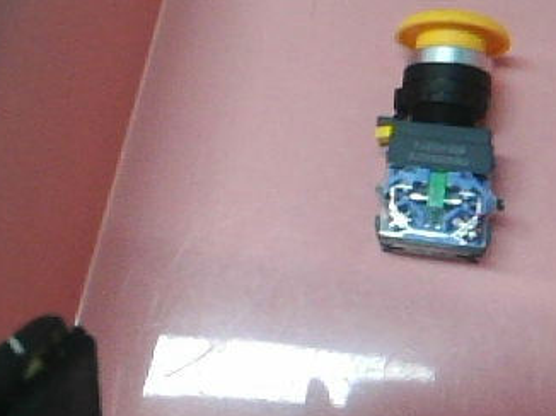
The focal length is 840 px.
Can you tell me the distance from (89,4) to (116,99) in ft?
0.132

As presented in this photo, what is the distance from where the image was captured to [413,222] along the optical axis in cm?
25.6

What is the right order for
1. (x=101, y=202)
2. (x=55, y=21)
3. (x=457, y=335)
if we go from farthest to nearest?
1. (x=101, y=202)
2. (x=457, y=335)
3. (x=55, y=21)

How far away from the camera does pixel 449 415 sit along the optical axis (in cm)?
26.6

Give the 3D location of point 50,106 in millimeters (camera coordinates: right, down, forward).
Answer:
(-68, -31, 255)

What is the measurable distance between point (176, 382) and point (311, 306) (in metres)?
0.050

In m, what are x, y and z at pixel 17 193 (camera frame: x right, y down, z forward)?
(-0.074, -0.004, 0.246)

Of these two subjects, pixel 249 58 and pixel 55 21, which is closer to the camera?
pixel 55 21

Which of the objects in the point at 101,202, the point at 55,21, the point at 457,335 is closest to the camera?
the point at 55,21

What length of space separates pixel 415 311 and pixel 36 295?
0.119 meters

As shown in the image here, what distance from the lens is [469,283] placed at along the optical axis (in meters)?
0.277

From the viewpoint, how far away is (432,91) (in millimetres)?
264

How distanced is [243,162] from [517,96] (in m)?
0.100

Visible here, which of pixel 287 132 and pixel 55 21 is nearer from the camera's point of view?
pixel 55 21

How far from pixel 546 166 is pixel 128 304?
0.492 ft

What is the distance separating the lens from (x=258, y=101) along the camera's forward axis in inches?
11.96

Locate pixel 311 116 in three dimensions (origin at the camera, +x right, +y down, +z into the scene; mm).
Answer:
(12, -33, 300)

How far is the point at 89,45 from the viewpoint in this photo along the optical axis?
272 mm

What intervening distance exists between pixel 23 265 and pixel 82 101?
0.056 m

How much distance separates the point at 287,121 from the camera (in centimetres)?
30.1

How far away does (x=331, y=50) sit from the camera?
30.5cm

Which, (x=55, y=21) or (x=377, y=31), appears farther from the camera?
(x=377, y=31)

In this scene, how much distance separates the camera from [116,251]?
297 mm
